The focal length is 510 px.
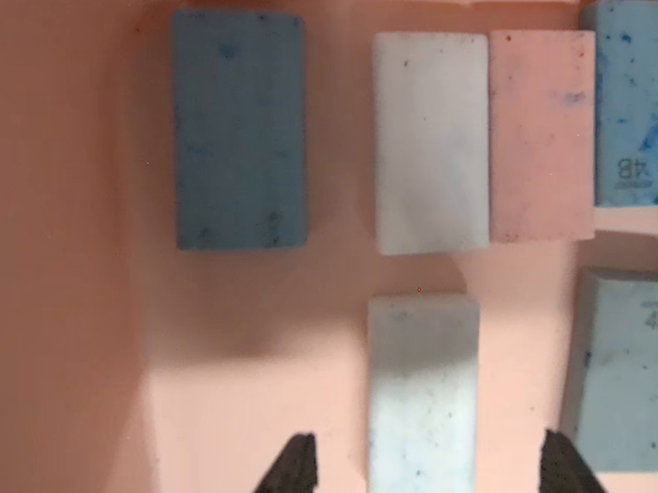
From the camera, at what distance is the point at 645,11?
98mm

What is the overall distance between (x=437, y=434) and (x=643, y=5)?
0.103 metres

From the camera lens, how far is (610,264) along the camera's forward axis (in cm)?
12.0

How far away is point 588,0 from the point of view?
0.103m

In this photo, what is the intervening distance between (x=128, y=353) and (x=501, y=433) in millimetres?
88

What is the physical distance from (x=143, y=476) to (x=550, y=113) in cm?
11.6

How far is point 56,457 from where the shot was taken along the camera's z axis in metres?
0.100

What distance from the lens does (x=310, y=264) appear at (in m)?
0.119

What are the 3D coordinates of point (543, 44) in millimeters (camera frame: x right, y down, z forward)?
(46, -41, 100)

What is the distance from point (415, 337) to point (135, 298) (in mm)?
60

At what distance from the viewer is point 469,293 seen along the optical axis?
12.1 cm

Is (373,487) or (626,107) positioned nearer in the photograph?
(626,107)

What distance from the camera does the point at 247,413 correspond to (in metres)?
0.127

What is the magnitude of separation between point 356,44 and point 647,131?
69 millimetres

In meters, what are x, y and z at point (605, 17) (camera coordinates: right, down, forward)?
(0.061, -0.047, 0.098)

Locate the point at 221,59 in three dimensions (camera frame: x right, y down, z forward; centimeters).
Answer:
(-2.0, -3.4, 10.1)

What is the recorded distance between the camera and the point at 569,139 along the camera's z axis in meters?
0.104

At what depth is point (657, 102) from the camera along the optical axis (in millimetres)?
102

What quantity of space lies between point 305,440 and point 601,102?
89 millimetres

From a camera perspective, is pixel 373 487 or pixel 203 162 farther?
pixel 373 487
